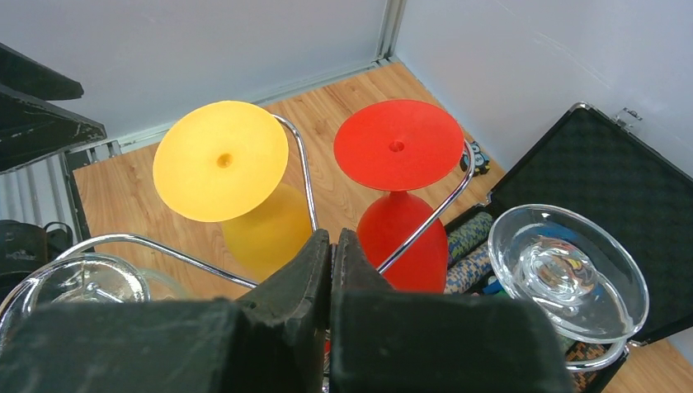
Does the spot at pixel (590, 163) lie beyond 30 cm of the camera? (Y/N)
Y
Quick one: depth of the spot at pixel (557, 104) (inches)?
23 in from the camera.
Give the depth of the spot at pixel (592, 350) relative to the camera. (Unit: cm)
Roughly 49 cm from the viewpoint.
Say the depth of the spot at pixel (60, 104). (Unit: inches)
About 24 in.
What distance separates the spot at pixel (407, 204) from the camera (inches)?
Somewhere near 10 in.
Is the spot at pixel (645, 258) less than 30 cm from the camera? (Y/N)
N
